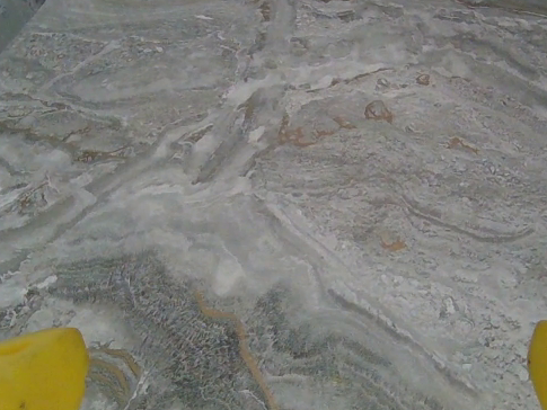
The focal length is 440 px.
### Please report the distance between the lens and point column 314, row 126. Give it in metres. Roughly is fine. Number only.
0.21

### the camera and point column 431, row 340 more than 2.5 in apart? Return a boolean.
True

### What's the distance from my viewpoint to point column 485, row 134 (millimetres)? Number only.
199

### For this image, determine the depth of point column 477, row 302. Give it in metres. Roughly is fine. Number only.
0.16

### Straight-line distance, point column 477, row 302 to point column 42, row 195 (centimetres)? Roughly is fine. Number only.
19

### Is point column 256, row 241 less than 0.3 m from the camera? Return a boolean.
True

